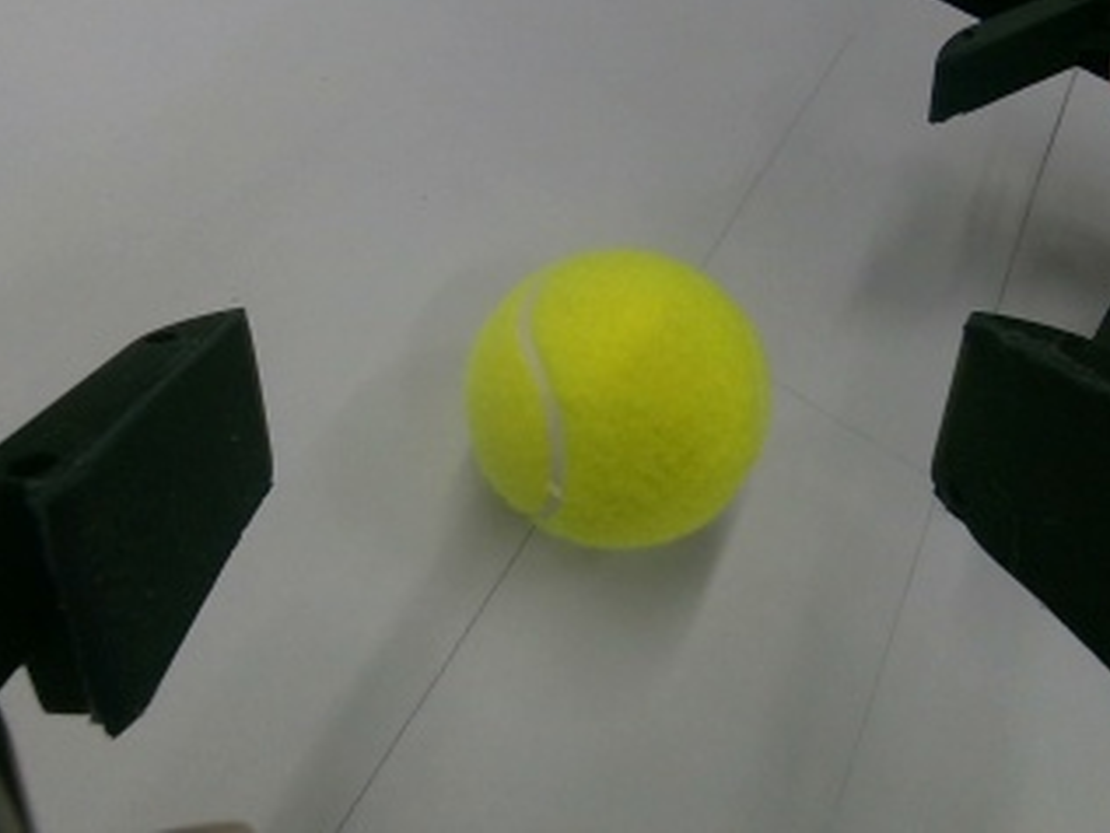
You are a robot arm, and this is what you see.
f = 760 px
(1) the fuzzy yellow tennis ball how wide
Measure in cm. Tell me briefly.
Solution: 6 cm
